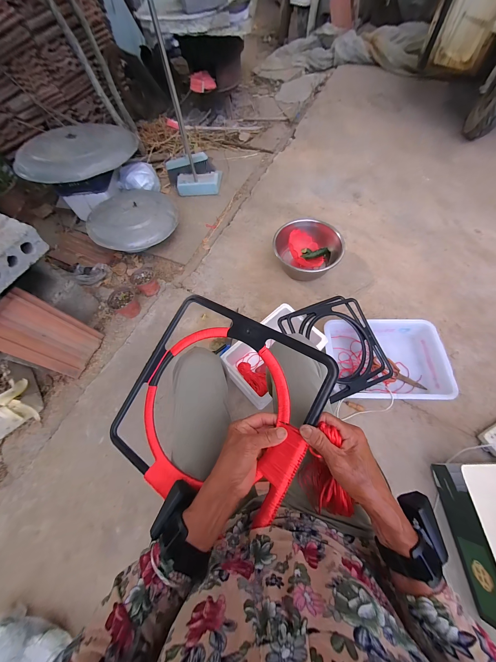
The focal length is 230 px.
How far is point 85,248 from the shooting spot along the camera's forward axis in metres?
1.285

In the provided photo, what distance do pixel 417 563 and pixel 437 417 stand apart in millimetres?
762

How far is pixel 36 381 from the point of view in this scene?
96.1 centimetres

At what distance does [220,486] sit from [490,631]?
994mm

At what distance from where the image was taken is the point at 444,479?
27.20 inches

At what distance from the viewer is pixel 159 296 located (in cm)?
110.6

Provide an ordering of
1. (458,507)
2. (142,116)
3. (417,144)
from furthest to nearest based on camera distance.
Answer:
1. (142,116)
2. (417,144)
3. (458,507)

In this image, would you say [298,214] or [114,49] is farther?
[114,49]

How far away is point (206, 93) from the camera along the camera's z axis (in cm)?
166.3

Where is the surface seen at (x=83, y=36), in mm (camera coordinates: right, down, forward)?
(-1064, -1900, 1470)

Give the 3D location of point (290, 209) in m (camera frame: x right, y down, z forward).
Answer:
(0.243, -0.698, 1.308)

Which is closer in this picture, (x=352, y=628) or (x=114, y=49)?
(x=352, y=628)

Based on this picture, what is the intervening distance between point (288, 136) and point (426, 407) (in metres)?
1.916

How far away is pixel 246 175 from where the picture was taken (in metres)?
1.534

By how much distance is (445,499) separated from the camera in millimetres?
698

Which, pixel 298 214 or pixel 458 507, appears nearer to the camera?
pixel 458 507

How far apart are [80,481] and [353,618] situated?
3.074ft

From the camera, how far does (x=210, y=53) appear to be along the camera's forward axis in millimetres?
1516

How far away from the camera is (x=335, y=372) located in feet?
1.126

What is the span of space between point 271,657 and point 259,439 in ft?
0.569

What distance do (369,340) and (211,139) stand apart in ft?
5.930

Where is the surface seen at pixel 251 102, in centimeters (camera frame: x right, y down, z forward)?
(2.6, -195.7, 194.6)

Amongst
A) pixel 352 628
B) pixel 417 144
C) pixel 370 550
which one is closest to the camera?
pixel 352 628
